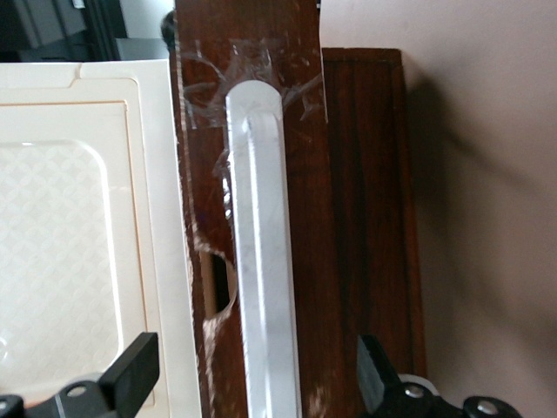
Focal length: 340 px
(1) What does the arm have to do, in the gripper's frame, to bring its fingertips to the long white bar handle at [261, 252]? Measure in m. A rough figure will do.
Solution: 0.00 metres right; 0.03 metres up; 0.00 metres forward.
